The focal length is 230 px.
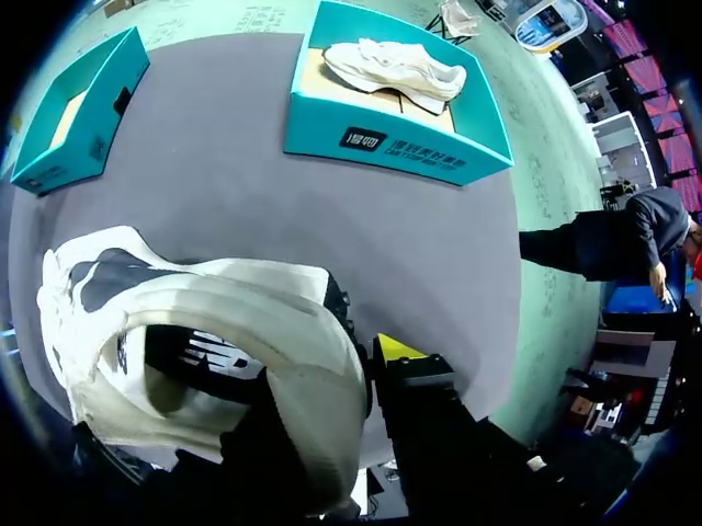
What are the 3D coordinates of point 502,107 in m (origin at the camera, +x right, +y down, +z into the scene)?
(1.720, -1.684, 1.920)

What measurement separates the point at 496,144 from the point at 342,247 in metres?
0.347

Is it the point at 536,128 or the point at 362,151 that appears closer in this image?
the point at 362,151

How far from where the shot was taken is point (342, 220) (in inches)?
14.24

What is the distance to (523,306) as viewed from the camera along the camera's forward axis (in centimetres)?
165.4

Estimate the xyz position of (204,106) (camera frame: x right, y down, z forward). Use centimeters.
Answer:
(-27.1, -26.1, 29.1)

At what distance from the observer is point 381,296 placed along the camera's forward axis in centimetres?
37.4

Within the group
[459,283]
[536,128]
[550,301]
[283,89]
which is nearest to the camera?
[283,89]

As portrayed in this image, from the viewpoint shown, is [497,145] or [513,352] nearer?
[497,145]

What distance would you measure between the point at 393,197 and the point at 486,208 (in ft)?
0.834

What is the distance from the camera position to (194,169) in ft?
0.942

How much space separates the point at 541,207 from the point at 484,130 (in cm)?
237.9

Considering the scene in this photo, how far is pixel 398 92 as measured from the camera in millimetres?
410

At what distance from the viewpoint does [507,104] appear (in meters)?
1.986

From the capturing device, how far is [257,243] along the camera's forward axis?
317 millimetres

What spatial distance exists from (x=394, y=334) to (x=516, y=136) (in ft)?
8.962

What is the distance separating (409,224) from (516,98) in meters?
3.480

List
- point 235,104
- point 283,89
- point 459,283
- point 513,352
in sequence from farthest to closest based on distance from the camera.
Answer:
1. point 513,352
2. point 459,283
3. point 283,89
4. point 235,104

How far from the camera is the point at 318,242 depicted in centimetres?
34.7

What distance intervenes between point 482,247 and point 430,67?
0.412 meters

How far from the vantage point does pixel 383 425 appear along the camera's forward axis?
0.355m

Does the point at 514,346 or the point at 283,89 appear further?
the point at 514,346

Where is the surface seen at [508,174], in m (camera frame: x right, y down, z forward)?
(0.432, -0.218, 0.528)
